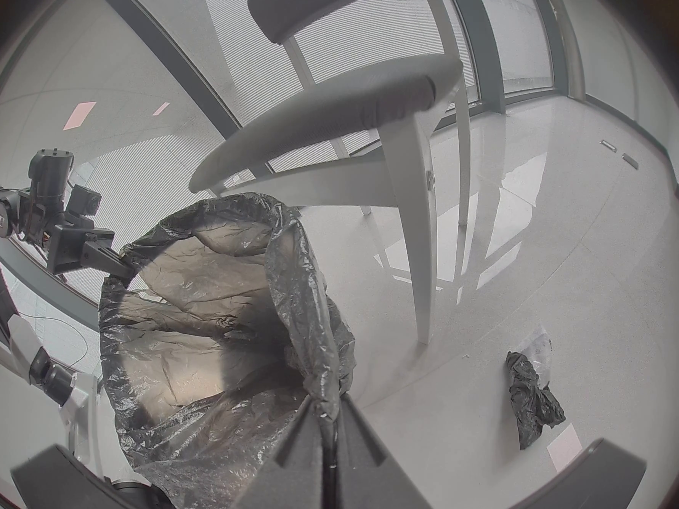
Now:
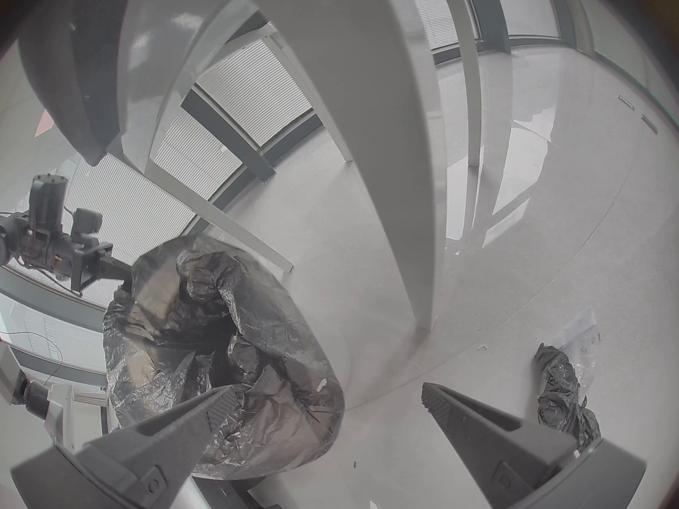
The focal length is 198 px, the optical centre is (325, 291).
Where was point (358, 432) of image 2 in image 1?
[373, 425]
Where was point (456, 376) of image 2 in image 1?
[447, 377]
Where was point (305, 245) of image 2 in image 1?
[330, 279]
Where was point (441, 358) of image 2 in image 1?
[436, 364]
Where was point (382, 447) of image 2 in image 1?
[393, 435]
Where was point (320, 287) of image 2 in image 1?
[343, 312]
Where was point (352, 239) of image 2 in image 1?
[369, 277]
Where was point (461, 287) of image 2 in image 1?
[449, 314]
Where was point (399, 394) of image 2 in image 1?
[406, 392]
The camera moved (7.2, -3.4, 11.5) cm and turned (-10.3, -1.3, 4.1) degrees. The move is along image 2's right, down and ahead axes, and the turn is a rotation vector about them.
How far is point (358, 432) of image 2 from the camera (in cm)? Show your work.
Same point in image 1: (373, 425)
Lens distortion: too large to triangulate
Depth by eye: about 28.6 cm
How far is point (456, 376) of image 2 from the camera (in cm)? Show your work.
Same point in image 1: (447, 377)
Lens distortion: too large to triangulate
Depth by eye: about 24.4 cm
